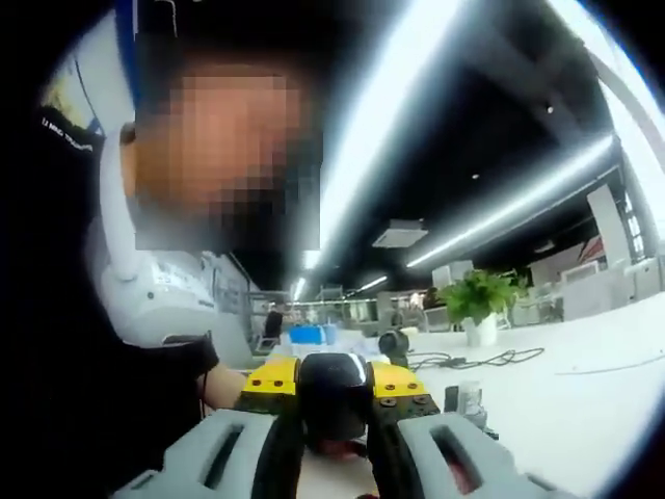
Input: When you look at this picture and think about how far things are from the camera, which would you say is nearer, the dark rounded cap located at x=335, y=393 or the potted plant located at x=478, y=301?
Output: The dark rounded cap is nearer the lens.
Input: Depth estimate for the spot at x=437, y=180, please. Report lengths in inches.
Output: About 116.8 in.
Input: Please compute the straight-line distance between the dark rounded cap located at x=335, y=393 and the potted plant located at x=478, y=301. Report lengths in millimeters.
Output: Around 858 mm, point to point.
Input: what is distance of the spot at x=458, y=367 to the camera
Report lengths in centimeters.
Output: About 52.5 cm.
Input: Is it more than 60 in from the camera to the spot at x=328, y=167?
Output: yes
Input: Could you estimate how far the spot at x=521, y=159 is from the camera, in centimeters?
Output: It's 220.1 cm away.
